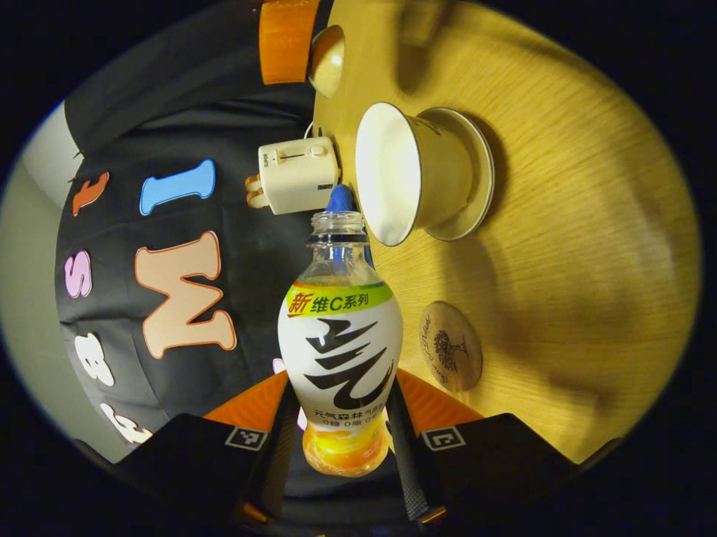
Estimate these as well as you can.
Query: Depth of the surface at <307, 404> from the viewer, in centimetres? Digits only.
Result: 9.3
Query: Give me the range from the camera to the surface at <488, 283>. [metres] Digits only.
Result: 0.137
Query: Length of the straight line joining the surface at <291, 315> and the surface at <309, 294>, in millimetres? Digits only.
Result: 12
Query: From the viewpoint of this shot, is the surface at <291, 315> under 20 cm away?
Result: Yes.
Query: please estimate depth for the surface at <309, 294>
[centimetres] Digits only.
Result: 9.0
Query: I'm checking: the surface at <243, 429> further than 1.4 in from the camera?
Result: Yes.
